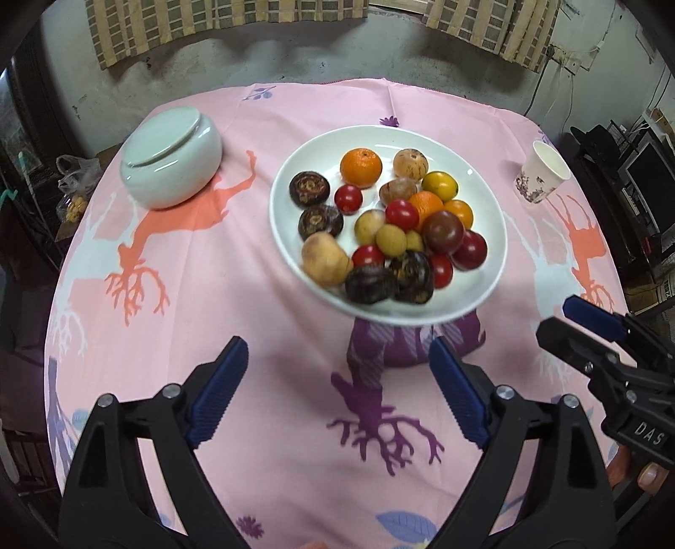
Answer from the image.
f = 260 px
Tell me which of pixel (175, 374) and pixel (498, 223) sits nearer to the lens.
Answer:
Pretty sure it's pixel (175, 374).
Tell me which of pixel (371, 285) and pixel (185, 294) sits nearer to the lens.
Answer:
Pretty sure it's pixel (371, 285).
Tell me which of pixel (263, 150) and pixel (363, 164) sits nearer to the lens.
Answer:
Pretty sure it's pixel (363, 164).
Can you measure pixel (185, 294) to pixel (451, 296) in cm?
Answer:
Straight line: 25.6 centimeters.
How long would a straight line from pixel (175, 374) to pixel (371, 285) be in cm?
Answer:
Roughly 19.1 centimeters.
So how far away from us is pixel (451, 296) in this picture in cm?
Answer:
It's roughly 22.9 centimeters from the lens.
What is the Euclidean distance between pixel (263, 150) and pixel (363, 164) in cm?
Answer:
I get 13.5 centimeters.
